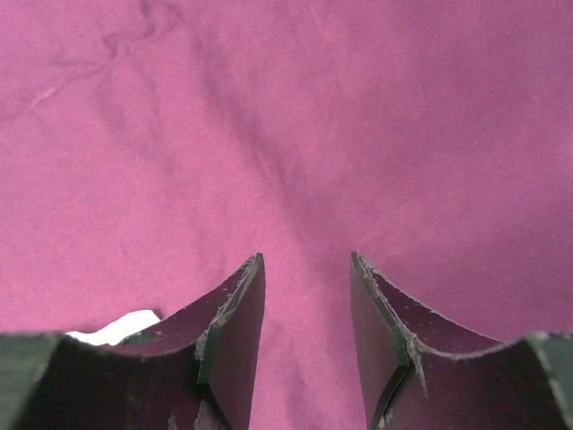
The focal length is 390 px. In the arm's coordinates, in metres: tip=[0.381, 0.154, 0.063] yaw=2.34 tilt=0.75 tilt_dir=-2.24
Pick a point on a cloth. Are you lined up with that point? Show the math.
Cloth: at (455, 136)
Where the gripper would land if lowered straight down: (318, 238)
Gap right in the picture: about 0.064 m
Gap up in the picture: about 0.050 m
Picture right, in the arm's axes = (cos(yaw), sin(yaw)) = (cos(2.34), sin(2.34)) = (-0.696, 0.718)
Picture up, in the arm's axes = (-sin(yaw), cos(yaw)) = (-0.718, -0.696)
Move = gap right * picture right + gap up * picture up = 0.064 * (-0.696, 0.718) + 0.050 * (-0.718, -0.696) = (-0.080, 0.011) m
Target = tip + move = (0.381, 0.154) + (-0.080, 0.011) = (0.301, 0.165) m
Length of the move = sqrt((-0.080)^2 + 0.011^2) = 0.081 m
Lined up (within 0.02 m)? 0.081 >= 0.02, so no
